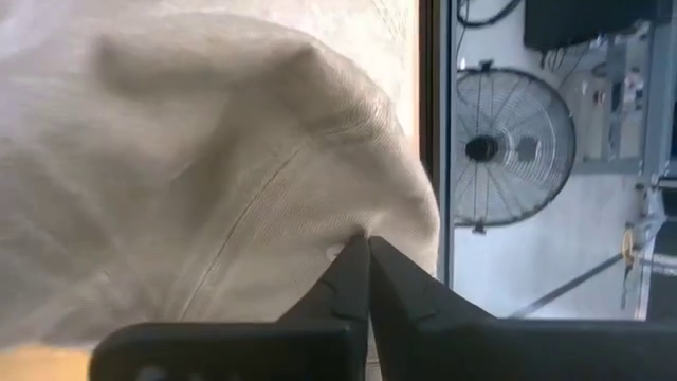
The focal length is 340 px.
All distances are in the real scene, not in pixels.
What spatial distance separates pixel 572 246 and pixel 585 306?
69.6cm

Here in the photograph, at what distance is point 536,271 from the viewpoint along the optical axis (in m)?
2.41

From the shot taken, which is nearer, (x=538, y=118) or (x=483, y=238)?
(x=538, y=118)

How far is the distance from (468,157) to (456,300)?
1.30 meters

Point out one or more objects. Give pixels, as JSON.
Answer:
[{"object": "beige hat", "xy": [189, 180]}]

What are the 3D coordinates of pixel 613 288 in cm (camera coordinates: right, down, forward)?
(269.6, 93.4, 329.9)

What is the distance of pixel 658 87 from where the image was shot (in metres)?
1.84

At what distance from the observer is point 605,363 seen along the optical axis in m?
0.04

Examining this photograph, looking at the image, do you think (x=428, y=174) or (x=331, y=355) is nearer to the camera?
(x=331, y=355)

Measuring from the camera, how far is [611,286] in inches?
128.95

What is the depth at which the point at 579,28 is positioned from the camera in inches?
72.33

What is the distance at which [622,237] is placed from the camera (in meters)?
3.32

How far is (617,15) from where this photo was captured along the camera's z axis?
1.69 metres

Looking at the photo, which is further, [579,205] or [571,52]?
[579,205]

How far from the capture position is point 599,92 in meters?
2.28

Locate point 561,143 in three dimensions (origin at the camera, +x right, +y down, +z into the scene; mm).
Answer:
(731, -159, 1104)

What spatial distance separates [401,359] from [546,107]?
1287 millimetres

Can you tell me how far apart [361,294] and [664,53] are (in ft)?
8.38
